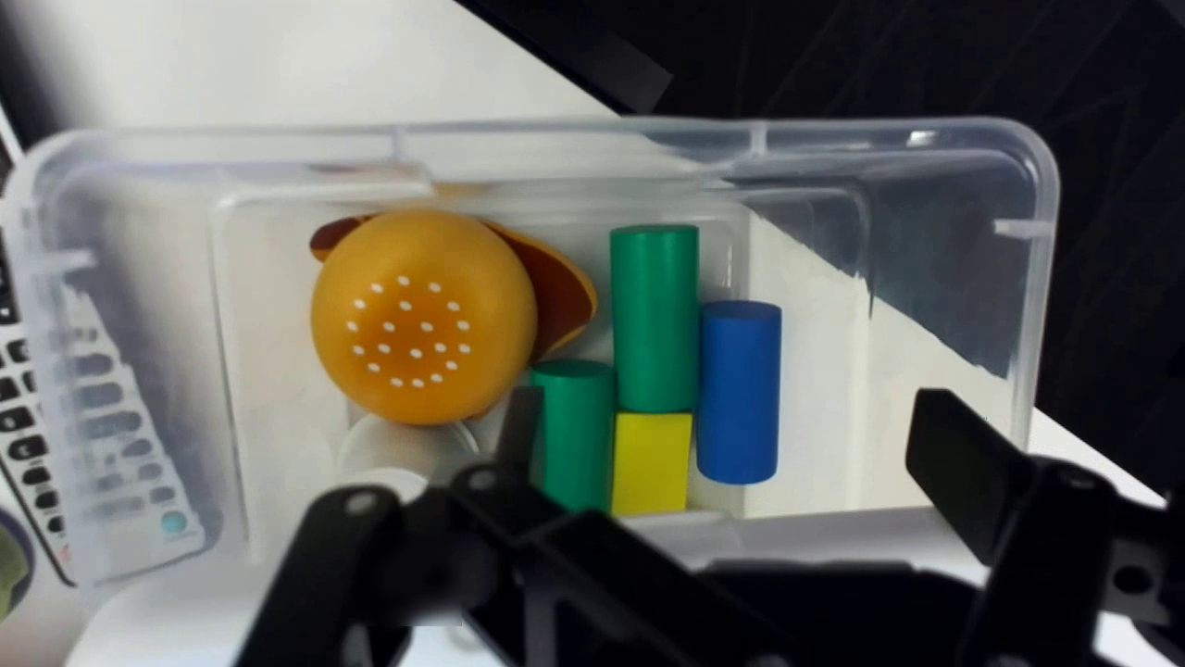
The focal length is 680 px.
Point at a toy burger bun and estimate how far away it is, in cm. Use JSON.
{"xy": [426, 316], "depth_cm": 19.8}
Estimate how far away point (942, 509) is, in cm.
14.3
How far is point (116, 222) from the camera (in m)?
0.214
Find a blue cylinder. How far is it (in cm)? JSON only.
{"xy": [738, 395], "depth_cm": 23.3}
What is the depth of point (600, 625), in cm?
8.3
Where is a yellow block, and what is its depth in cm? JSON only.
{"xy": [650, 464], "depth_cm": 24.1}
